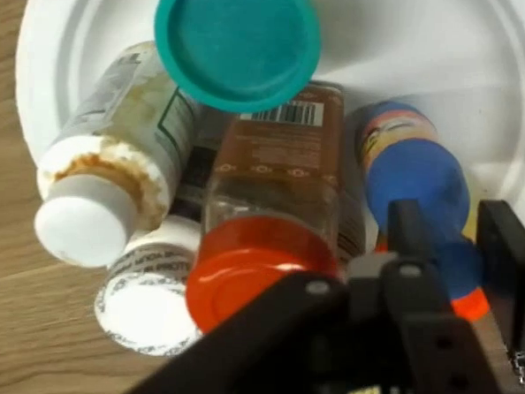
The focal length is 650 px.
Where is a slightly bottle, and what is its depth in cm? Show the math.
Pixel: (109, 167)
Edge pixels: (67, 122), (171, 199)
Apparent span = √((171 − 67)² + (199 − 122)²) = 129 px
Actual span ≈ 4.0 cm
Distance = focal length × actual span / apparent span = 650 × 4.0 / 129 = 20.2 cm
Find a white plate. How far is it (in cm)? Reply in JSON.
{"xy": [451, 39], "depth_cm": 25.3}
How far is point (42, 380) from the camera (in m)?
0.378
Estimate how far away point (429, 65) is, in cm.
25.9
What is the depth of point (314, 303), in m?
0.114
